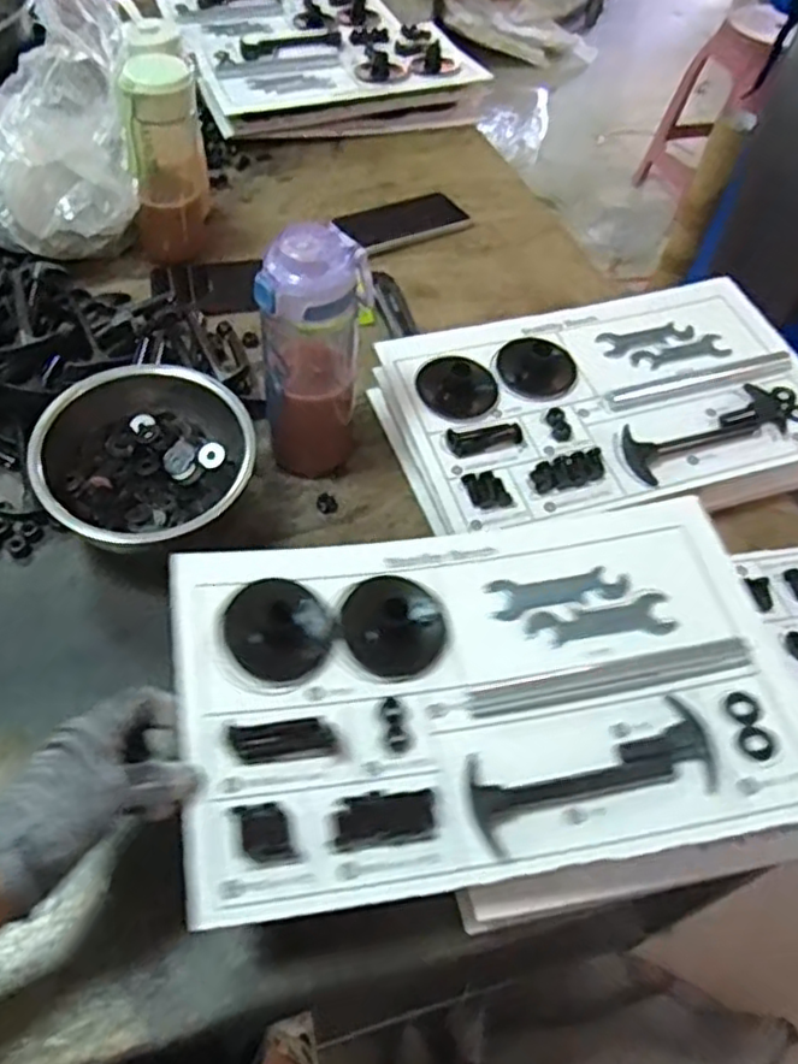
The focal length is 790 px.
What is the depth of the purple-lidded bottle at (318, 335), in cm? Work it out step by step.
Edges: (311, 222), (311, 479)
Actual span ≈ 20.3 cm
Span in pixels = 479 − 222 = 257 px
Depth = focal length × actual span / span in pixels = 790 × 20.3 / 257 = 62.4 cm
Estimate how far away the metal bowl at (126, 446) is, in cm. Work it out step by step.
Edges: (25, 455), (257, 455)
Actual span ≈ 19.1 cm
Span in pixels = 257 − 25 = 232 px
Depth = focal length × actual span / span in pixels = 790 × 19.1 / 232 = 65.0 cm
